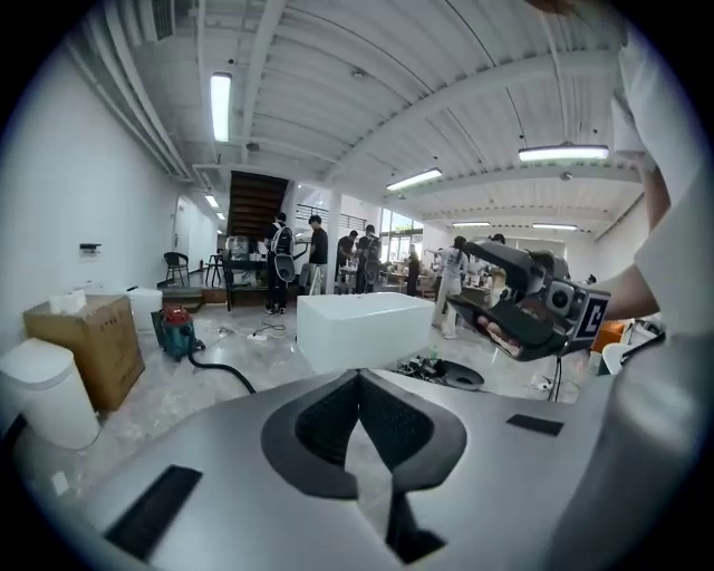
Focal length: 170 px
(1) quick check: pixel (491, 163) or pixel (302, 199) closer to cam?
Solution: Pixel (491, 163).
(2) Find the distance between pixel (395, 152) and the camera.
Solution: Roughly 2.38 metres.
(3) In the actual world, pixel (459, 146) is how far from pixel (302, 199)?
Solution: Roughly 3.34 metres.
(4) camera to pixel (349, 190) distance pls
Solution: Roughly 3.81 metres.
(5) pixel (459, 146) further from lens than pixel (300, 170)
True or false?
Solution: False.
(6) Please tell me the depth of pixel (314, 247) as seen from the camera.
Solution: Roughly 2.95 metres.
